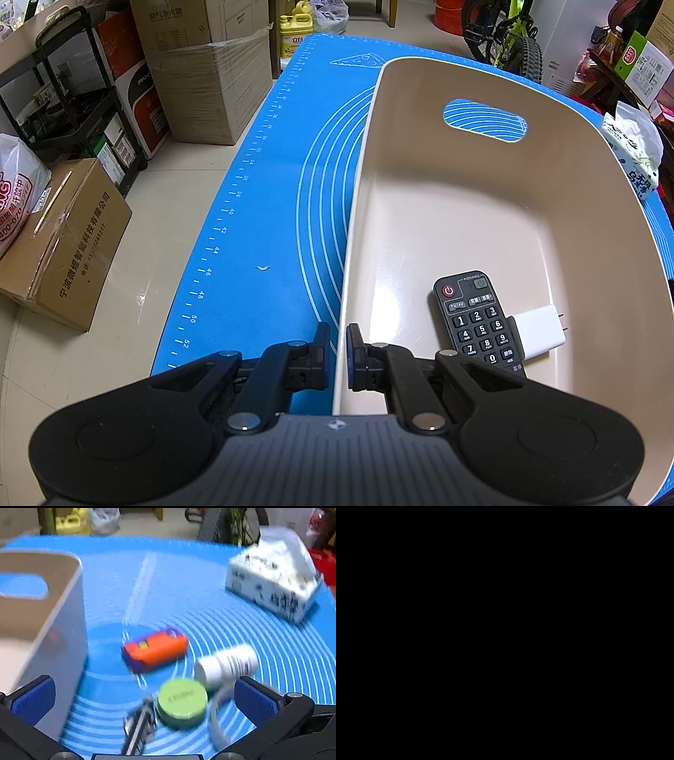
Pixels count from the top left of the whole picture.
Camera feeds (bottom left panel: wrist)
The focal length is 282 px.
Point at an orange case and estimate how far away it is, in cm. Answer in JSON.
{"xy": [155, 649], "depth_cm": 30.7}
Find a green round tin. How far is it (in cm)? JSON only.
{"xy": [183, 701], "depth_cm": 25.2}
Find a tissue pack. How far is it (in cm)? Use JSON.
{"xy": [275, 583], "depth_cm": 36.3}
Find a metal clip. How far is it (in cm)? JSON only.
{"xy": [140, 727], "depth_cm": 23.1}
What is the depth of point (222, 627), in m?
0.364
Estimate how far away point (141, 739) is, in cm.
22.8
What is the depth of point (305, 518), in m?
1.236
